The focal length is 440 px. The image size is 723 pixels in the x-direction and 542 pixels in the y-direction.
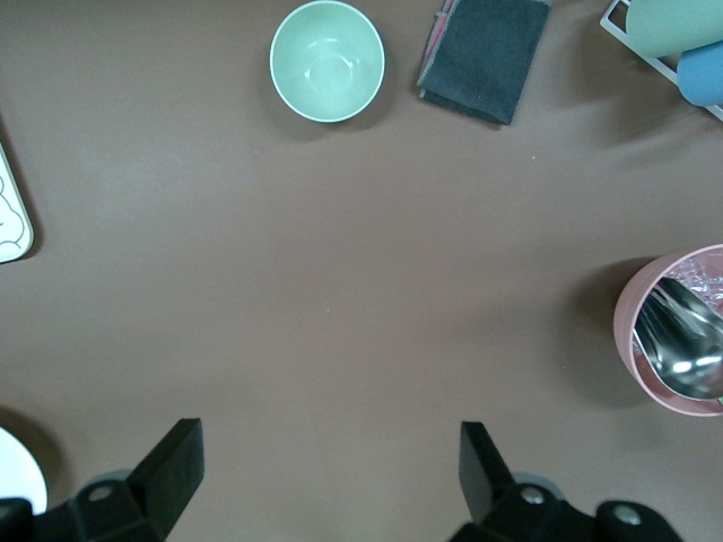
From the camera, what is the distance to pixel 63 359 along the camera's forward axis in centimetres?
57.0

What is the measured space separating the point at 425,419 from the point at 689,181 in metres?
0.449

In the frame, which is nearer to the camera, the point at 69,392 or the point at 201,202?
the point at 201,202

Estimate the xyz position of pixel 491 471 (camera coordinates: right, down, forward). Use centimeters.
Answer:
(3.4, 5.3, 11.6)

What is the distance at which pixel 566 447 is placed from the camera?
598 millimetres

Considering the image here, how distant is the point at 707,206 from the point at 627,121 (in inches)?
5.92

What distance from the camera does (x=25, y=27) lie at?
499 mm

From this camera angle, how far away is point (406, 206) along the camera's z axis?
1.764ft

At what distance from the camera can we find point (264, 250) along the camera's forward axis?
0.546m

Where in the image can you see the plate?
[16,480]

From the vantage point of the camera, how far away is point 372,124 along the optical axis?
521mm

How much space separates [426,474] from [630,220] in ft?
1.408

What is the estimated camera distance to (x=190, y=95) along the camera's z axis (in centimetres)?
51.3

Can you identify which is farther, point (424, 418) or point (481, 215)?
point (424, 418)

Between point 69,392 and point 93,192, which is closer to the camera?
point 93,192

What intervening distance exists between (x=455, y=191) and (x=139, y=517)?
48.9 centimetres

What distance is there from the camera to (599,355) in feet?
1.886

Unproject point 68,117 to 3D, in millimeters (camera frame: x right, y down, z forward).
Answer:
(-353, -185, 516)
